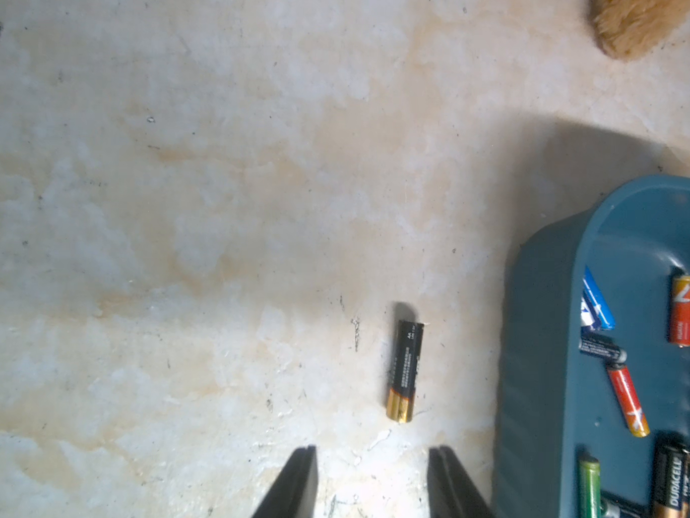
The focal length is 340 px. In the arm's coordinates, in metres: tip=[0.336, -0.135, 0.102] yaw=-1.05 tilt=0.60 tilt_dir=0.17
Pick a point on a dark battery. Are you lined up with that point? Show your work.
Dark battery: at (401, 399)
Going straight down, the gripper lands at: (343, 388)
Offset right in the image ≈ 0.028 m
Offset up in the image ≈ -0.005 m
Image right, in the arm's axes = (cos(yaw), sin(yaw)) = (cos(-1.05), sin(-1.05)) = (0.498, -0.867)
Image up, in the arm's axes = (-sin(yaw), cos(yaw)) = (0.867, 0.498)
Move = offset right × image right + offset up × image up = 0.028 × (0.498, -0.867) + (-0.005) × (0.867, 0.498) = (0.010, -0.027) m
New position = tip + move = (0.336, -0.135) + (0.010, -0.027) = (0.346, -0.162) m
Length of the move = √(0.010² + (-0.027)²) = 0.029 m
Lined up (within 0.02 m)? 0.029 ≥ 0.02, so no
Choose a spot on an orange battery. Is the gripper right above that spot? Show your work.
Orange battery: at (683, 281)
Going straight down, the gripper lands at: (343, 388)
Offset right in the image ≈ 0.219 m
Offset up in the image ≈ 0.054 m
Image right, in the arm's axes = (cos(yaw), sin(yaw)) = (cos(-1.05), sin(-1.05)) = (0.498, -0.867)
Image up, in the arm's axes = (-sin(yaw), cos(yaw)) = (0.867, 0.498)
Move = offset right × image right + offset up × image up = 0.219 × (0.498, -0.867) + 0.054 × (0.867, 0.498) = (0.156, -0.163) m
New position = tip + move = (0.336, -0.135) + (0.156, -0.163) = (0.492, -0.298) m
Length of the move = √(0.156² + (-0.163)²) = 0.226 m
Lined up (within 0.02 m)? 0.226 ≥ 0.02, so no
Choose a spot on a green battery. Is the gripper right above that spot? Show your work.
Green battery: at (589, 468)
Going straight down, the gripper lands at: (343, 388)
Offset right in the image ≈ 0.145 m
Offset up in the image ≈ -0.050 m
Image right, in the arm's axes = (cos(yaw), sin(yaw)) = (cos(-1.05), sin(-1.05)) = (0.498, -0.867)
Image up, in the arm's axes = (-sin(yaw), cos(yaw)) = (0.867, 0.498)
Move = offset right × image right + offset up × image up = 0.145 × (0.498, -0.867) + (-0.050) × (0.867, 0.498) = (0.029, -0.151) m
New position = tip + move = (0.336, -0.135) + (0.029, -0.151) = (0.365, -0.286) m
Length of the move = √(0.029² + (-0.151)²) = 0.154 m
Lined up (within 0.02 m)? 0.154 ≥ 0.02, so no
